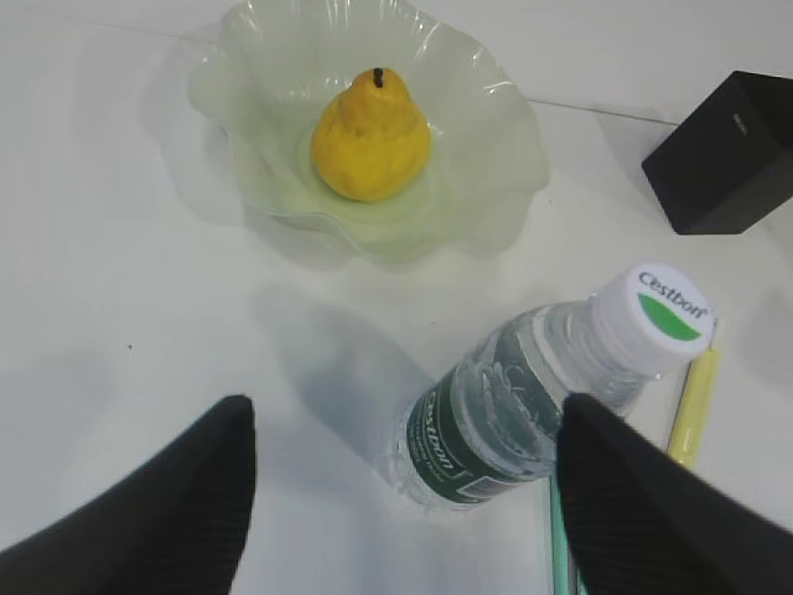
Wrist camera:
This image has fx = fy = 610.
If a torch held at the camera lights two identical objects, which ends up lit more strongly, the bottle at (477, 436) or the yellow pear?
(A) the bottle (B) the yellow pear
A
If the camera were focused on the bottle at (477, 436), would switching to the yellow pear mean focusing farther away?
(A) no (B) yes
B
